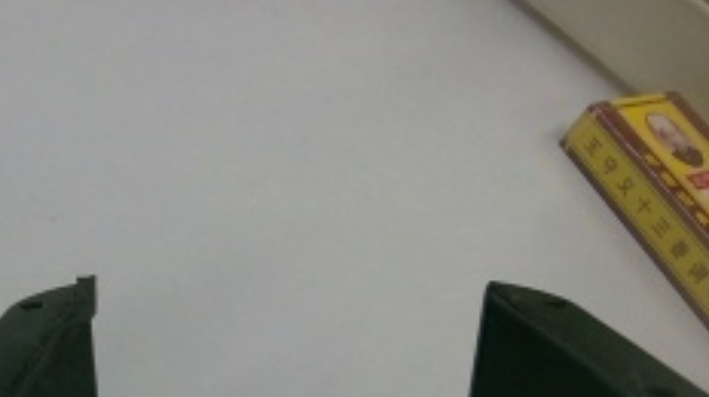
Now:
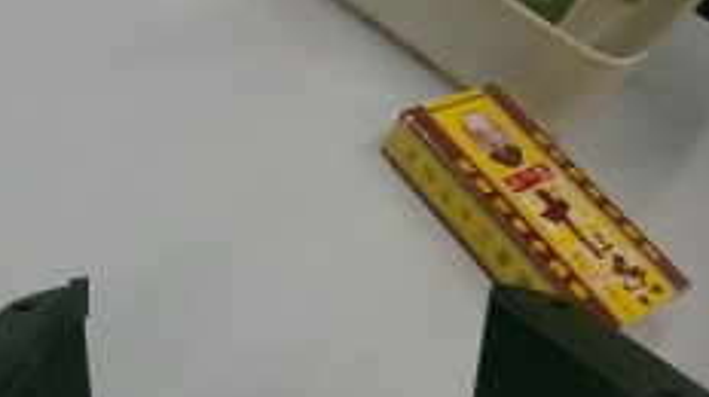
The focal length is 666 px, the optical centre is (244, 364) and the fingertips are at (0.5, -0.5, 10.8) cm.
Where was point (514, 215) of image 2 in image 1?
[697, 209]
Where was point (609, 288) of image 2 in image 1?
out of view
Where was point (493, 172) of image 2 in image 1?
[676, 168]
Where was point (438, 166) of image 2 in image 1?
[622, 157]
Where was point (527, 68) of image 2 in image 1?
out of view
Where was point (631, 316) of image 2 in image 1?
out of view
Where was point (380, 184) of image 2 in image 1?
[555, 172]
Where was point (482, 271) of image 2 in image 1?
[652, 261]
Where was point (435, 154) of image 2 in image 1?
[621, 145]
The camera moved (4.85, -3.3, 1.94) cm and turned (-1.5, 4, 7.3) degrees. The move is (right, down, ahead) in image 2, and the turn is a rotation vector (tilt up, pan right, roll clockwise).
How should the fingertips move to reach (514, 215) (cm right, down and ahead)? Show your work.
Match in image 1: (697, 209)
Lens distortion: small
Without the rotation = (697, 209) rotated by (1.5, -4, -7.3) degrees = (612, 146)
Disparity in x = 612 - 514 = 98 px
Pixels from centre = 612 - 244 = 368 px
Depth = (focal length * move right - pixels from centre * move ahead) / disparity = (666 * 4.85 - 368 * 1.94) / 98 = (3230.1 - 713.92) / 98 = 2516.18 / 98 = 25.7 cm
Right of the camera = (x - centre x) * depth / focal length = (514 - 244) * 25.7 / 666 = 10.4 cm
Down from the camera = (y - centre y) * depth / focal length = (215 - 364) * 25.7 / 666 = -5.7 cm
Offset = (right, down, depth) - fingertips = (10.4, -5.7, 25.7) - (0.5, -0.5, 10.8) = (9.9, -5.2, 14.9) cm
Is that point where the fingertips would close? no
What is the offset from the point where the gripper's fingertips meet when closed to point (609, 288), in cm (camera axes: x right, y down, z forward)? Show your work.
Match in image 1: out of view, so can't triangulate
Depth: about 24.5 cm
Right of the camera = (x - centre x) * depth / focal length = (609 - 244) * 24.5 / 666 = 13.4 cm
Down from the camera = (y - centre y) * depth / focal length = (288 - 364) * 24.5 / 666 = -2.8 cm
Offset = (right, down, depth) - fingertips = (13.4, -2.8, 24.5) - (0.5, -0.5, 10.8) = (12.9, -2.3, 13.7) cm
Is that point where the fingertips would close? no
